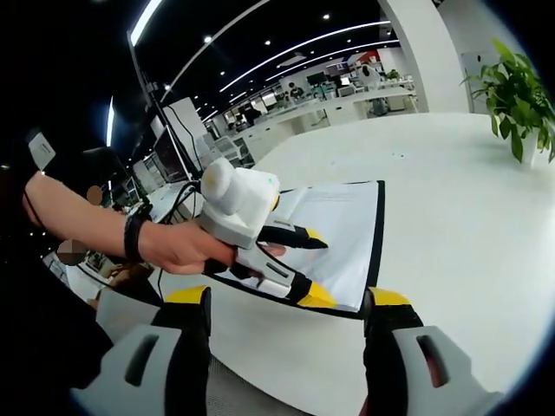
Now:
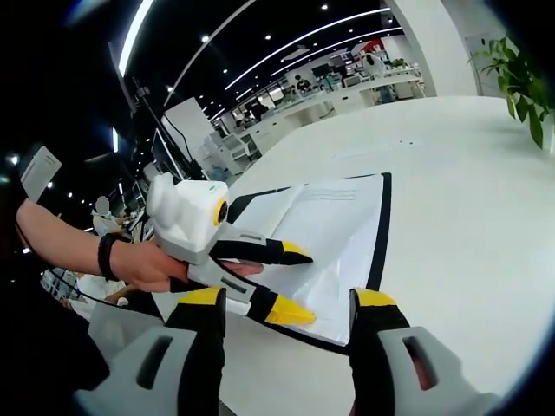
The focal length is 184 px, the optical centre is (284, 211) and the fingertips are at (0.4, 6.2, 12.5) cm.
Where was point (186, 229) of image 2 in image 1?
[246, 215]
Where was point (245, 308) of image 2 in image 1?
[285, 291]
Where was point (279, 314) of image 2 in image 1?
[312, 297]
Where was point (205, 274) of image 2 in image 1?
[253, 258]
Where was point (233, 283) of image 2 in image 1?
[276, 268]
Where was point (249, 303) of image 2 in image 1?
[289, 287]
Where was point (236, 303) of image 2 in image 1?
[277, 286]
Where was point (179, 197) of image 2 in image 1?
[245, 184]
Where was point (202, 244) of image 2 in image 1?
[259, 230]
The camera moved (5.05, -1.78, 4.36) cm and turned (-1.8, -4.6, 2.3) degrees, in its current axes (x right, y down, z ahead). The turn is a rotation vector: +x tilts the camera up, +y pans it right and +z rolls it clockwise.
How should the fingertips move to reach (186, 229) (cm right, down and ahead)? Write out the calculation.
In image 1: (246, 215)
Lens distortion: too large to triangulate
Depth ~ 14.1 cm
Right of the camera ~ -8.3 cm
Down from the camera ~ 1.5 cm
From the fingertips = (right, down, depth) - fingertips = (-8.3, 1.5, 14.1) - (0.4, 6.2, 12.5) = (-8.7, -4.7, 1.6) cm
Between the fingers? no
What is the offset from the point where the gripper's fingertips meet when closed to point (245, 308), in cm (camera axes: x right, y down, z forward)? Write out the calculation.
In image 1: (285, 291)
Lens distortion: too large to triangulate
Depth ~ 14.5 cm
Right of the camera ~ -3.4 cm
Down from the camera ~ 8.7 cm
From the fingertips = (right, down, depth) - fingertips = (-3.4, 8.7, 14.5) - (0.4, 6.2, 12.5) = (-3.8, 2.5, 2.0) cm
Between the fingers? no
